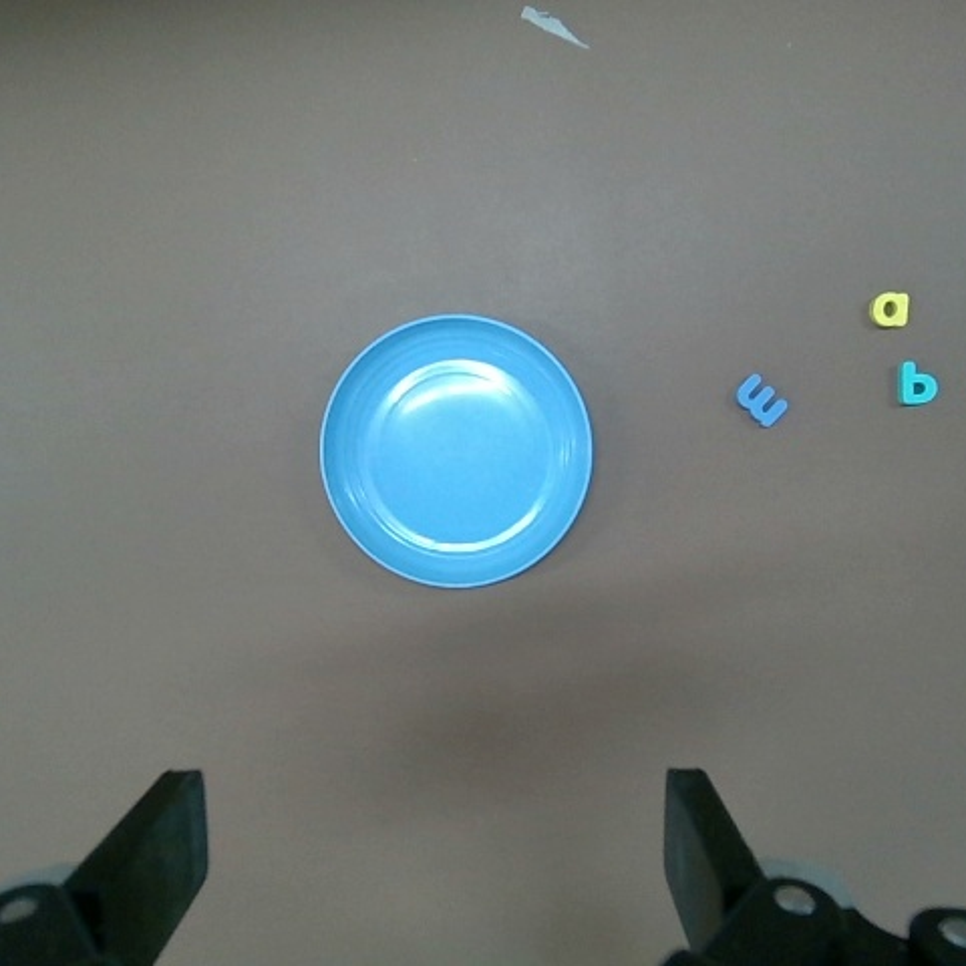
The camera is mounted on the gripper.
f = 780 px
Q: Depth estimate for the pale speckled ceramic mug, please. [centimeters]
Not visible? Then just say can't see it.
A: can't see it
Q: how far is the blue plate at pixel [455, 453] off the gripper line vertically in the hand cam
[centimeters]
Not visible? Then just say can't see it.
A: up: 5.3 cm
